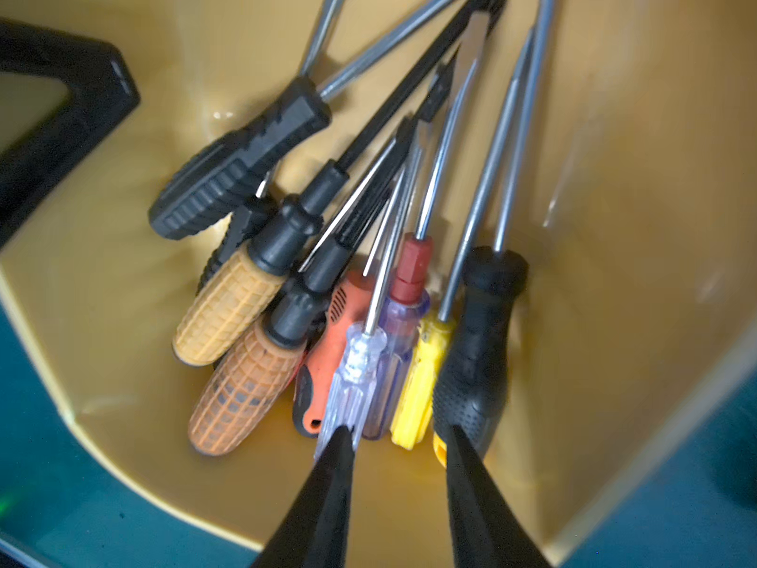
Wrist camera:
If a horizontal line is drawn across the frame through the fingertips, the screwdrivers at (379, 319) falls above it.
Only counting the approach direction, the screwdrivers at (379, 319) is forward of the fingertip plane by 4.4 cm.
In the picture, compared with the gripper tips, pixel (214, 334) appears higher.
